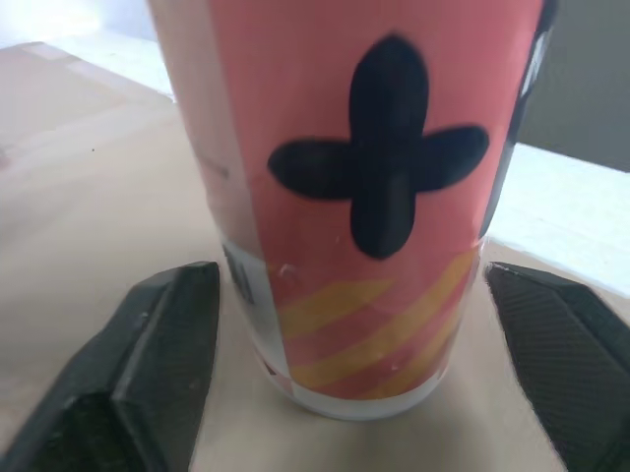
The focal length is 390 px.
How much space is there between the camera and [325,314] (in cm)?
7.7

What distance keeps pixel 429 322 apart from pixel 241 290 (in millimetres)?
42

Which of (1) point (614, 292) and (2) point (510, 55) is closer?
(2) point (510, 55)

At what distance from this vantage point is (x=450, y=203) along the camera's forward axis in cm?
6.5

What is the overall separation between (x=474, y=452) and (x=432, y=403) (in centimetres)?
1.5

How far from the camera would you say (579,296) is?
7.1 centimetres

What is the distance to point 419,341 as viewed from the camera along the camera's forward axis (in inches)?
3.42

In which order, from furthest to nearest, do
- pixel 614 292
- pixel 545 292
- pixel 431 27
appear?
pixel 614 292 → pixel 545 292 → pixel 431 27

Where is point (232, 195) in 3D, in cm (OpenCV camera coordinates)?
(-1.4, -0.7, 6.8)

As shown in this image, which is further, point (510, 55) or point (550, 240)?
point (550, 240)

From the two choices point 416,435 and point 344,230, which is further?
point 416,435

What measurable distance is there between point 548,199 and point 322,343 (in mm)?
148

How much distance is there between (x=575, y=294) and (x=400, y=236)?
37mm

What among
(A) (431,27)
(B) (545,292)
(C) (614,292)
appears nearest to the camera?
(A) (431,27)

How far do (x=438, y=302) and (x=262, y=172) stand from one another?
0.152 ft

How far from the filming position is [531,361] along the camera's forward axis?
3.16 inches

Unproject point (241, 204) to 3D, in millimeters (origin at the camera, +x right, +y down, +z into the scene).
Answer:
(-13, -6, 68)

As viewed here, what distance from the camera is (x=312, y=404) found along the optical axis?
0.333ft

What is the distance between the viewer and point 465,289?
8.8 centimetres

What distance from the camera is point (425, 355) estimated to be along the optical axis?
9.2 centimetres

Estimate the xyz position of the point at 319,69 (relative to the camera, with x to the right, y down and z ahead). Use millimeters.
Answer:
(1, -22, 51)

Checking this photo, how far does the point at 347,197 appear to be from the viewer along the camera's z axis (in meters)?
0.059

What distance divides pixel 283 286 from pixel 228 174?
24 millimetres
